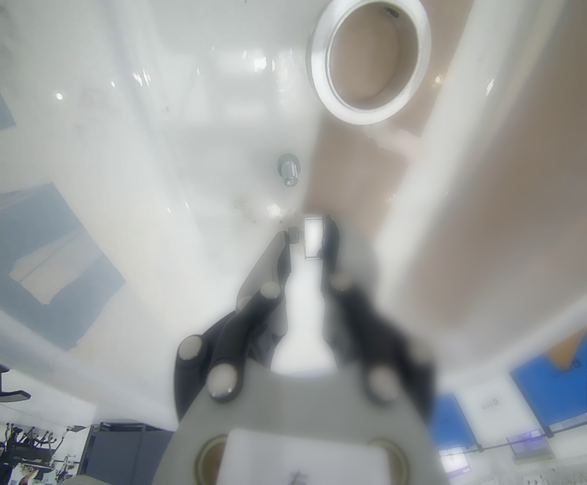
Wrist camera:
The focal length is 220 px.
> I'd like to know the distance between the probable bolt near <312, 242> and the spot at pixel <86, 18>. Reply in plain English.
Between the probable bolt near <312, 242> and the spot at pixel <86, 18>, the distance is 0.137 m.
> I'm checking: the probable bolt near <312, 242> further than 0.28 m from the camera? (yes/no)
no
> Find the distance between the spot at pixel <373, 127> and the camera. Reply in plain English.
The spot at pixel <373, 127> has a depth from the camera of 0.118 m.
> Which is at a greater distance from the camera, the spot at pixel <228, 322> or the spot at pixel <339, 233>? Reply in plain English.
Out of the spot at pixel <228, 322> and the spot at pixel <339, 233>, the one further from the camera is the spot at pixel <339, 233>.
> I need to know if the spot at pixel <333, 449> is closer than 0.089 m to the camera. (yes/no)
yes
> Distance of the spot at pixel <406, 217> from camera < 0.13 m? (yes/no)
no
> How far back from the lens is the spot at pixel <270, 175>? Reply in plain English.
The spot at pixel <270, 175> appears at a camera distance of 0.129 m.
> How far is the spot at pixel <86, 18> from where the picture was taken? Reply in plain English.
Seen from the camera, the spot at pixel <86, 18> lies at a depth of 0.071 m.
